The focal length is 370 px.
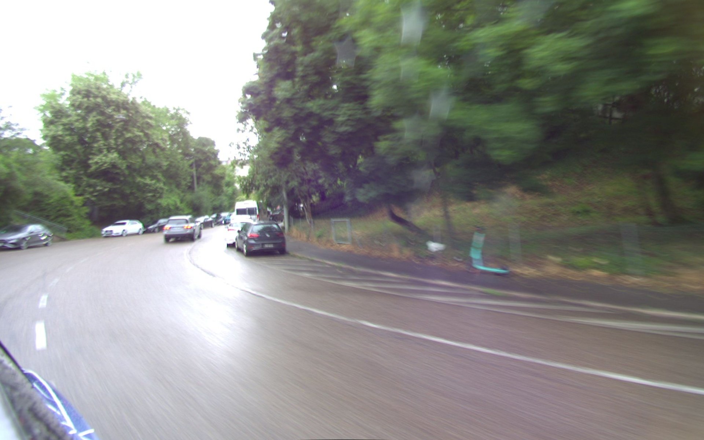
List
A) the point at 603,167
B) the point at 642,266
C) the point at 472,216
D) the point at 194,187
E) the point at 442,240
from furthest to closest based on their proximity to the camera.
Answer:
the point at 194,187 > the point at 603,167 > the point at 472,216 > the point at 442,240 > the point at 642,266

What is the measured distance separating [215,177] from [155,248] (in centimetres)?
3775

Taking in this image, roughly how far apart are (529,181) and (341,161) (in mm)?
6405

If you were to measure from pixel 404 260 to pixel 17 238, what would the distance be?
2273cm

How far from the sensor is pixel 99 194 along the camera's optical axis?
1409 inches

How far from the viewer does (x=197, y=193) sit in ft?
173

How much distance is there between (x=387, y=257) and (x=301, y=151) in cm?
468

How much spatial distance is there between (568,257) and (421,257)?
13.6 ft

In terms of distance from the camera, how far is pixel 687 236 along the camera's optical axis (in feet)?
31.0

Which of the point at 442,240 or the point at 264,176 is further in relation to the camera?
the point at 264,176

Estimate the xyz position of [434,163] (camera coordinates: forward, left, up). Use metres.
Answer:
(10.56, -2.54, 1.54)

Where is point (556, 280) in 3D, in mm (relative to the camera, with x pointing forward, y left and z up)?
(8346, -4792, -1366)

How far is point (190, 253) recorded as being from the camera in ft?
62.7

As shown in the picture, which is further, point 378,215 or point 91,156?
point 91,156

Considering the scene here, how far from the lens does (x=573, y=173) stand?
19.5 metres

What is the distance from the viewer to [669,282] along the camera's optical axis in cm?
703

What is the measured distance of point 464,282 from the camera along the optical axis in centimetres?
927

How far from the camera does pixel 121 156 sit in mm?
37961

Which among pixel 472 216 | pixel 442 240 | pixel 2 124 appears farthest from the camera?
pixel 2 124

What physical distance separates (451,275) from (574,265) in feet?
9.47

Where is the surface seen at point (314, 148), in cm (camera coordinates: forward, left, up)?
(1406, 123, 263)

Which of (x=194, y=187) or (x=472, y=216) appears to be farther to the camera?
(x=194, y=187)

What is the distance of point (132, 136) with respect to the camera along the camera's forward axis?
38.2m
